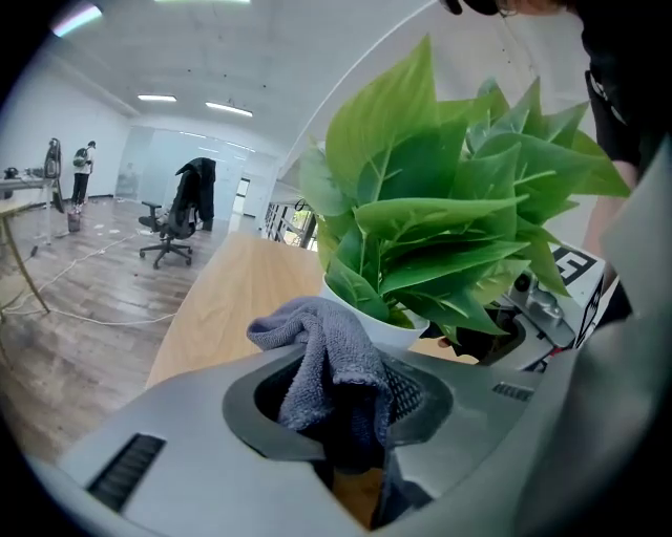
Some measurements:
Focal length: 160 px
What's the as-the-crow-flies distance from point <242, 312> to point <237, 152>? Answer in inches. Roughly 202.5 inches in a straight line.
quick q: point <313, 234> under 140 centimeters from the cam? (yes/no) Yes.
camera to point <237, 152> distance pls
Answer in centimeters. About 334.9 centimeters.
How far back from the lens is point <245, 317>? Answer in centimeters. About 21.0 centimeters from the camera.
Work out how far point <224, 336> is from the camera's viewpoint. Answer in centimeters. Depth: 16.3 centimeters.
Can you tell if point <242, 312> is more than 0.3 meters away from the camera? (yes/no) No.
